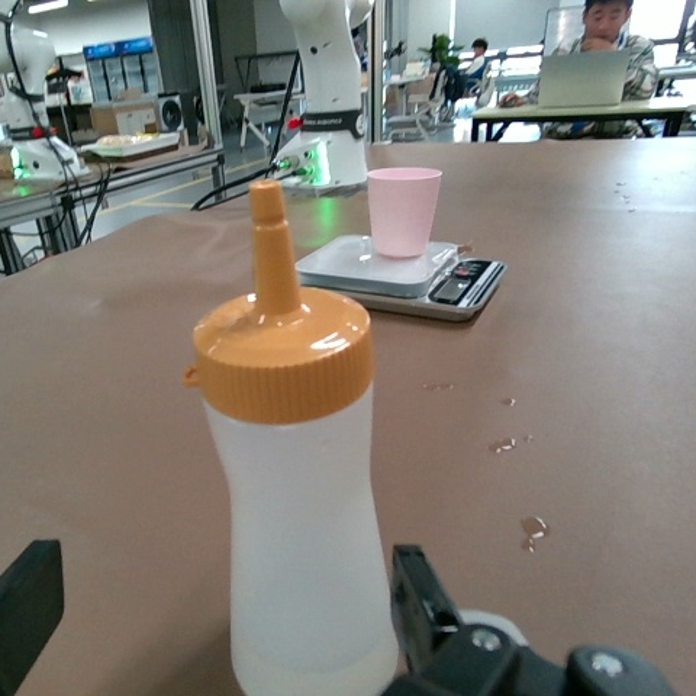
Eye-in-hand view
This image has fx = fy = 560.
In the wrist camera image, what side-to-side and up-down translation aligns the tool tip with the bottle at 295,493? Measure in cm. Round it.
2 right; 2 up
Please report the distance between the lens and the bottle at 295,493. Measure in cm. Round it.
16
